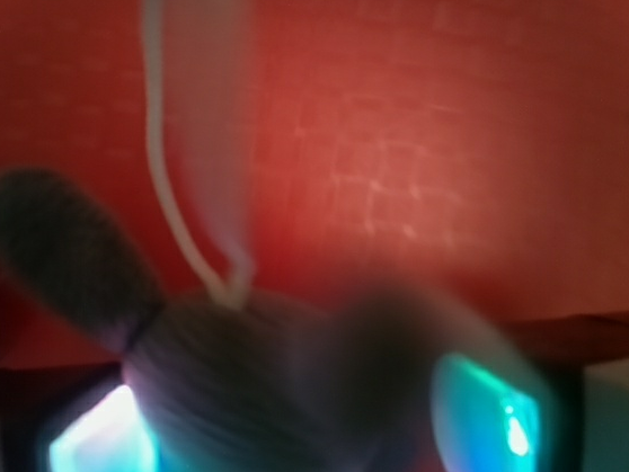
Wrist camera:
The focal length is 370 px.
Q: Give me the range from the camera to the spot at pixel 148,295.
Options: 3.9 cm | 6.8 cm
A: 6.8 cm
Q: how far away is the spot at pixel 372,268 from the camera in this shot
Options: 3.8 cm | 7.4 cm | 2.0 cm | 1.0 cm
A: 7.4 cm
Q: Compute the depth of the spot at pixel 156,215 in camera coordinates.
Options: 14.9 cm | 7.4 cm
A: 7.4 cm
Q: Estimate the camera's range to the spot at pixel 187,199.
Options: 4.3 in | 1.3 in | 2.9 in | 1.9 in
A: 2.9 in
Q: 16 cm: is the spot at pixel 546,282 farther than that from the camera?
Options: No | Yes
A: No
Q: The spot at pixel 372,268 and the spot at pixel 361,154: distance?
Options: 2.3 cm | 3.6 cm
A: 2.3 cm
